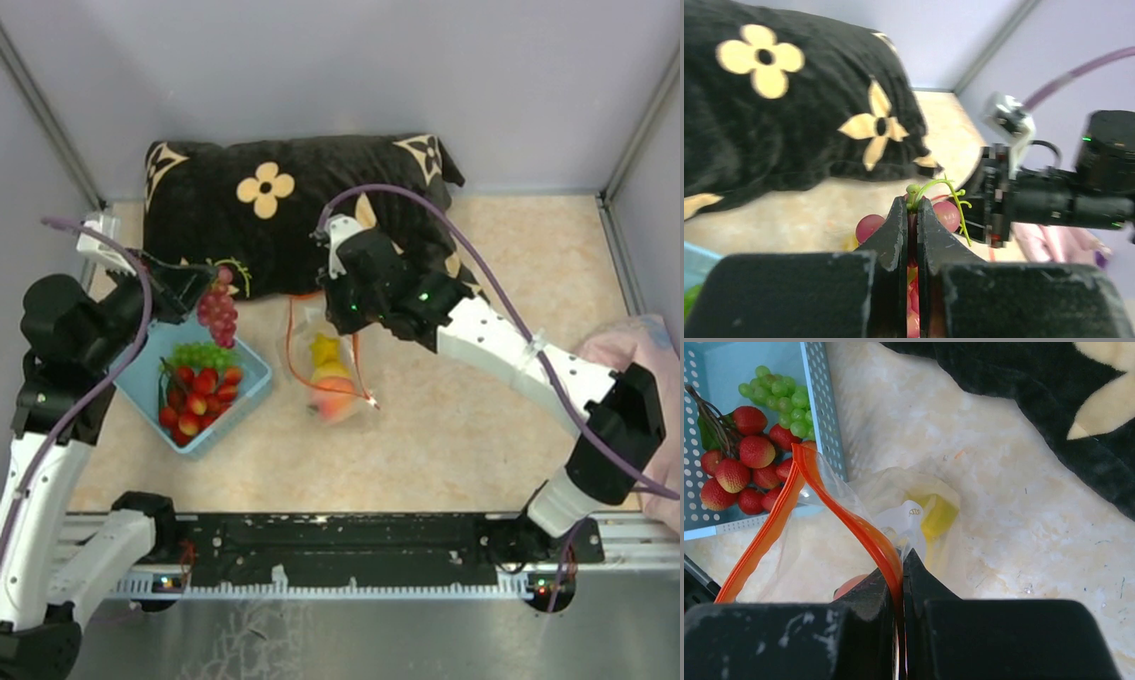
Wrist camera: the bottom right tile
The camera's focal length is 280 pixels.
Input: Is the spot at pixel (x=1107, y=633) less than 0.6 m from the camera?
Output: yes
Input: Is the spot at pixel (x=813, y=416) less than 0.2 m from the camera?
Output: no
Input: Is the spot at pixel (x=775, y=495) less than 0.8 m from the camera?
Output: yes
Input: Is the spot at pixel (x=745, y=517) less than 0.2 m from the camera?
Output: no
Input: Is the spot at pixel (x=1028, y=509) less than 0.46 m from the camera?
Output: yes
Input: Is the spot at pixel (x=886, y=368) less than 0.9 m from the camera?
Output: yes
